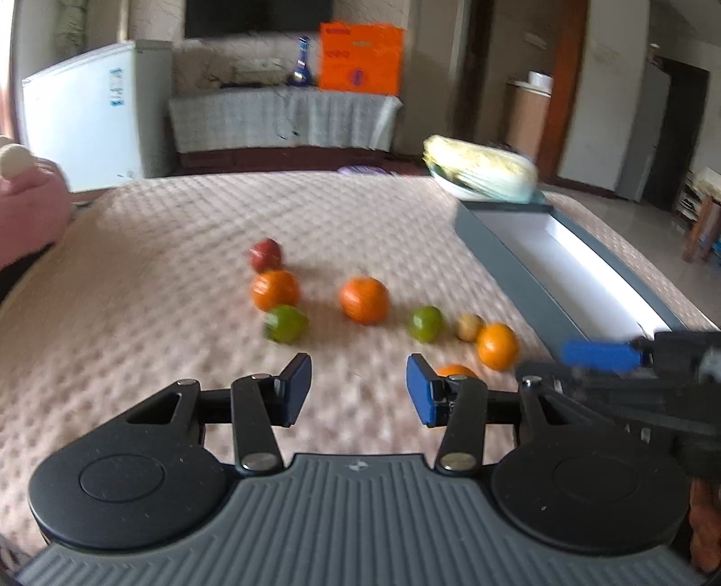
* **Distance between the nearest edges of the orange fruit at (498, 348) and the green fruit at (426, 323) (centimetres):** 2.9
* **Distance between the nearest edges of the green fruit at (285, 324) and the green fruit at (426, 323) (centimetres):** 7.7
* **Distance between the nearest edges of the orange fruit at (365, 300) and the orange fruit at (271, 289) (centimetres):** 3.4
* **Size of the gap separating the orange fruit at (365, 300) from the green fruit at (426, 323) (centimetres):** 1.9
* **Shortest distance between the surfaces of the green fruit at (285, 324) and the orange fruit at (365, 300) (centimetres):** 3.1
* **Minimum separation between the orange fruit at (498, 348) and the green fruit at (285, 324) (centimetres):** 12.8
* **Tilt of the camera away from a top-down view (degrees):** 52
